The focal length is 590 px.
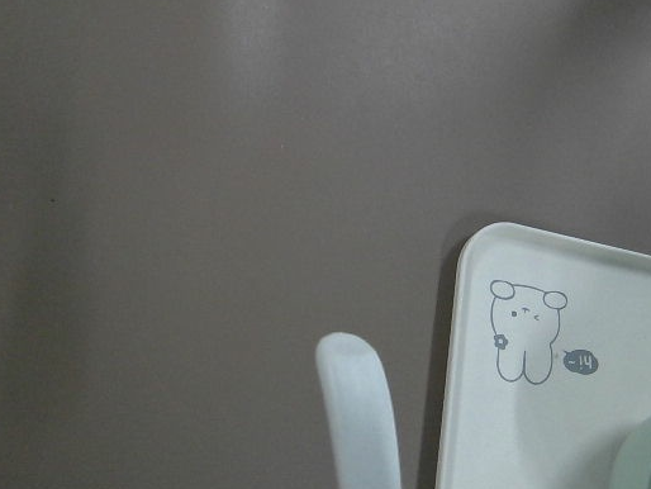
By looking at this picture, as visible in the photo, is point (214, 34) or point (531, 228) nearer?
point (214, 34)

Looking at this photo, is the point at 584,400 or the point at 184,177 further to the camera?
the point at 584,400

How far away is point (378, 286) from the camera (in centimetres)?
35.7

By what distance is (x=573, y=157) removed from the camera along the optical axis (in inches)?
16.46

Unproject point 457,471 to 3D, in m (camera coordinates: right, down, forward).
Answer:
(0.079, 0.137, 0.353)

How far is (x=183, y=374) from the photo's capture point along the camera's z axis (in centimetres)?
31.6

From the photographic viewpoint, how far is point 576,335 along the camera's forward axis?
395 millimetres

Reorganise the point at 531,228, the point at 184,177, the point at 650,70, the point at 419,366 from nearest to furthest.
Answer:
the point at 184,177, the point at 419,366, the point at 531,228, the point at 650,70

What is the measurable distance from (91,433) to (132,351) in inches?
1.74

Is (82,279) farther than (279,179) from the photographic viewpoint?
No

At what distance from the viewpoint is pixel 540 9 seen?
42.9cm

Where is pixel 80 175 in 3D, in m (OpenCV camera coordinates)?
(-0.130, -0.037, 0.315)

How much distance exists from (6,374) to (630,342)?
386 millimetres

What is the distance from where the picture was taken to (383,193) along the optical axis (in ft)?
1.207

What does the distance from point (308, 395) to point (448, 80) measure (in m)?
0.226

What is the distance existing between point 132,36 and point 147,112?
4.5 cm

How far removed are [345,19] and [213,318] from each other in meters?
0.207

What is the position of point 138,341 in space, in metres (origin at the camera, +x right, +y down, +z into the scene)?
(-0.098, 0.051, 0.312)

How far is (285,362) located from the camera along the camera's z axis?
1.094 feet

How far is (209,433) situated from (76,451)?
65mm

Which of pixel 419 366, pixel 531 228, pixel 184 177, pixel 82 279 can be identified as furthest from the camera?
pixel 531 228

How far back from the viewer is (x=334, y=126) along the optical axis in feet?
1.197

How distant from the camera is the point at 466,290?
0.372 meters
